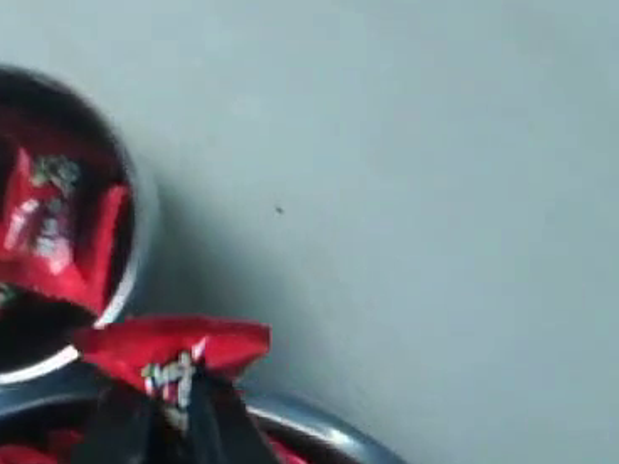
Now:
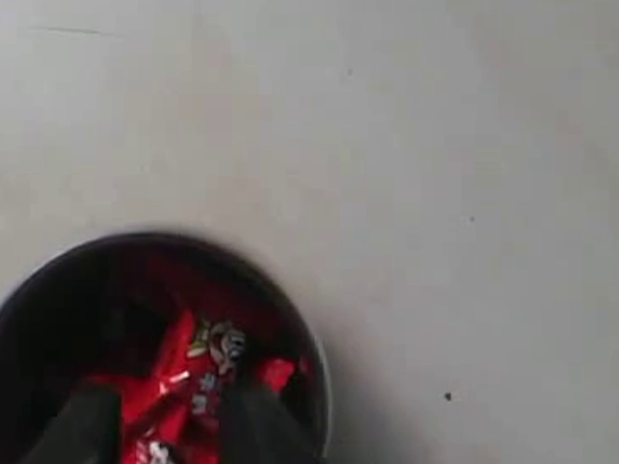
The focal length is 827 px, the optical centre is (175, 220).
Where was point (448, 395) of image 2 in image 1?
[279, 209]
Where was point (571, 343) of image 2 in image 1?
[379, 146]
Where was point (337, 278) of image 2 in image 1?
[173, 124]
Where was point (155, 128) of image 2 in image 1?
out of view
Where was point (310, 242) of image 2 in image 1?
[145, 96]
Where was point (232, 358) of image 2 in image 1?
[72, 183]
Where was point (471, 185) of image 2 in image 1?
[277, 22]
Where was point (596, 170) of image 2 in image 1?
out of view
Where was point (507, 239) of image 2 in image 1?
[314, 65]
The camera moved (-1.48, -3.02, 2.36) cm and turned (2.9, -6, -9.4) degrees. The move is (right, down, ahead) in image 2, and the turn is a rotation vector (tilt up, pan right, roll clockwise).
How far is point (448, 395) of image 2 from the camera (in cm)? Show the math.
In image 1: (279, 209)
Lens distortion: small
With the camera's turn undone = (279, 209) rotated by (-2.9, 6, 9.4) degrees = (365, 276)
Disparity in y = 276 − 395 = -119 px
Pixels from centre = 276 − 220 = 56 px
Depth = (focal length × move down − pixels from centre × move ahead) ÷ disparity = (827 × (-3.02) − 56 × 2.36) ÷ (-119) = (-2497.54 − 132.16) ÷ (-119) = -2629.7 ÷ (-119) = 22.1 cm
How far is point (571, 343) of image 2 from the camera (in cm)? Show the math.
In image 1: (379, 146)
Lens distortion: small
With the camera's turn undone = (379, 146) rotated by (-2.9, 6, 9.4) degrees = (479, 229)
Disparity in y = 229 − 343 = -114 px
Pixels from centre = 229 − 220 = 9 px
Depth = (focal length × move down − pixels from centre × move ahead) ÷ disparity = (827 × (-3.02) − 9 × 2.36) ÷ (-114) = (-2497.54 − 21.24) ÷ (-114) = -2518.78 ÷ (-114) = 22.1 cm
